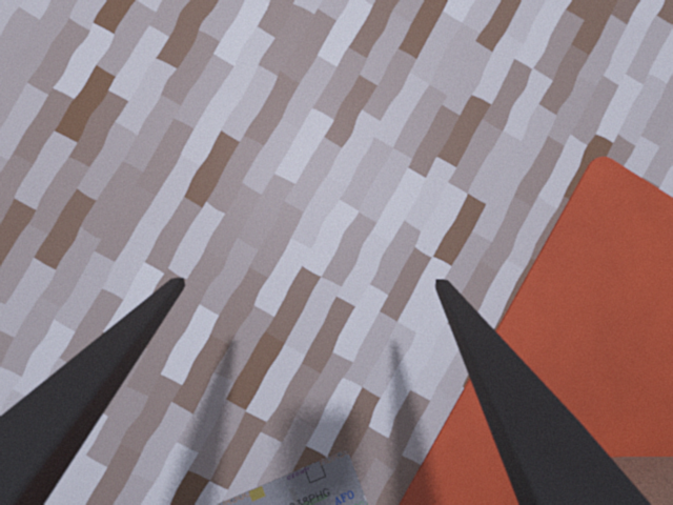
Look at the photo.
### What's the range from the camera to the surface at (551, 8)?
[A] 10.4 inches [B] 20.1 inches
[A]

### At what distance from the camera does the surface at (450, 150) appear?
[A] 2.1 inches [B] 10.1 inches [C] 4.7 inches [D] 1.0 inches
[B]

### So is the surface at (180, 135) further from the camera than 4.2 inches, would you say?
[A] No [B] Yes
[B]

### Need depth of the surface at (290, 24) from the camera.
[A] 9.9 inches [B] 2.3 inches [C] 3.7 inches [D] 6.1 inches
[A]

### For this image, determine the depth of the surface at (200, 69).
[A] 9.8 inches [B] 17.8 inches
[A]

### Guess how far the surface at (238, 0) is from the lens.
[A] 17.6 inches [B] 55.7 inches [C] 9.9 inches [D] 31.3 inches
[C]

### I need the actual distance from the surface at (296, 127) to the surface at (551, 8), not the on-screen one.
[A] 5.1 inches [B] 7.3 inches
[B]

